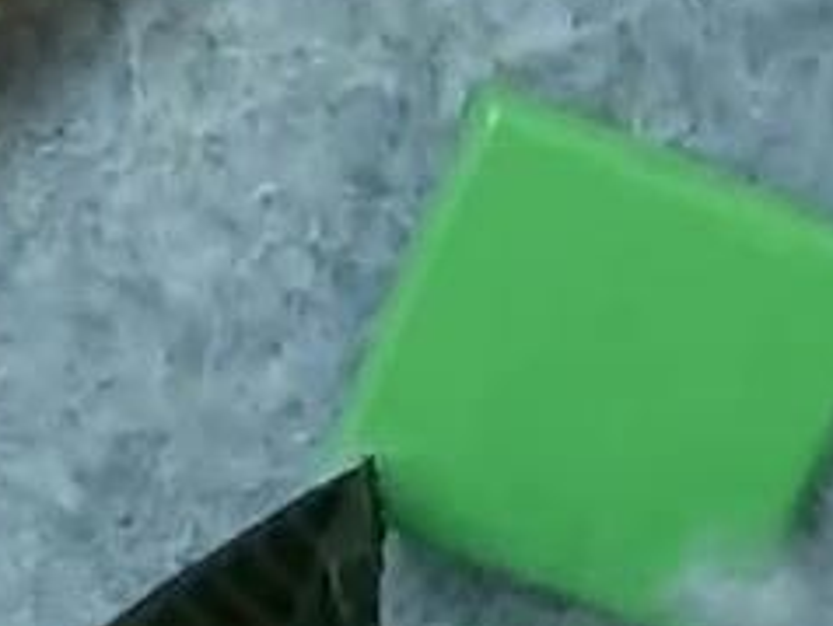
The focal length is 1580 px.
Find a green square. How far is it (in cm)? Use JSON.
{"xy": [621, 358], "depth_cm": 11.8}
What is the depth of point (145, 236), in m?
0.12
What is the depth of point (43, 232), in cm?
12.6
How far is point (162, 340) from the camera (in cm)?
12.7
